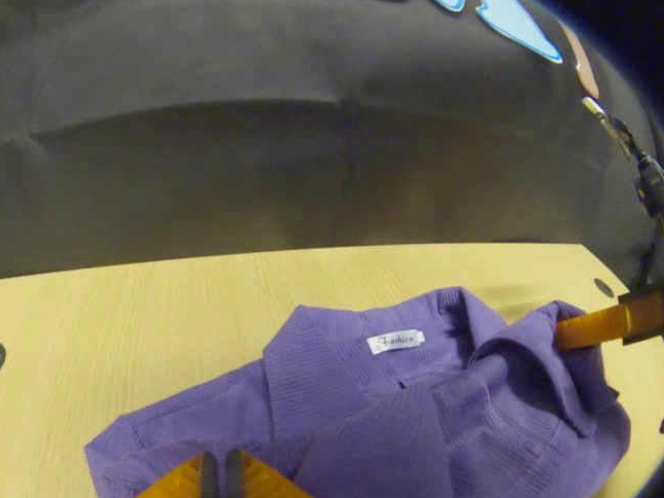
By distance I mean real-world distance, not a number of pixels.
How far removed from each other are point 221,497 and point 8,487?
0.596ft

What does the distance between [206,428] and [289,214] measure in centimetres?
28.1

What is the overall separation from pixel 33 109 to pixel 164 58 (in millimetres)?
156

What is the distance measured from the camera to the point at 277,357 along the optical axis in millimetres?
223

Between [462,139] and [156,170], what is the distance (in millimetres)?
385

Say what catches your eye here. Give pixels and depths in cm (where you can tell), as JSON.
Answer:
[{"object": "pale wooden table", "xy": [97, 335], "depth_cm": 22.5}, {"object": "purple knitted cardigan", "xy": [386, 429]}]

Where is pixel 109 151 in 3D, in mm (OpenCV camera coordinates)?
(-217, -128, 274)

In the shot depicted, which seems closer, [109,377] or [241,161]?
[109,377]

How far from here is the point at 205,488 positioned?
0.079 metres

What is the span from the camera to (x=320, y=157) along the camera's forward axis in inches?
14.18

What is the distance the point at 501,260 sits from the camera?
0.482 metres

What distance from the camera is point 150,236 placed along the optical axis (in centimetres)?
33.8

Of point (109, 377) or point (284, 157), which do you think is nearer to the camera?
point (109, 377)

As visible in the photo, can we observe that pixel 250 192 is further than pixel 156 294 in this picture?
Yes

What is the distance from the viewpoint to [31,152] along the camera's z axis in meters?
0.234

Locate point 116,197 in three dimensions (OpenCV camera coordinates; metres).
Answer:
(-0.227, -0.075, 0.301)

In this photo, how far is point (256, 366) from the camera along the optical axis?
0.219 metres

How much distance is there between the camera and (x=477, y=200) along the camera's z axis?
0.472 meters
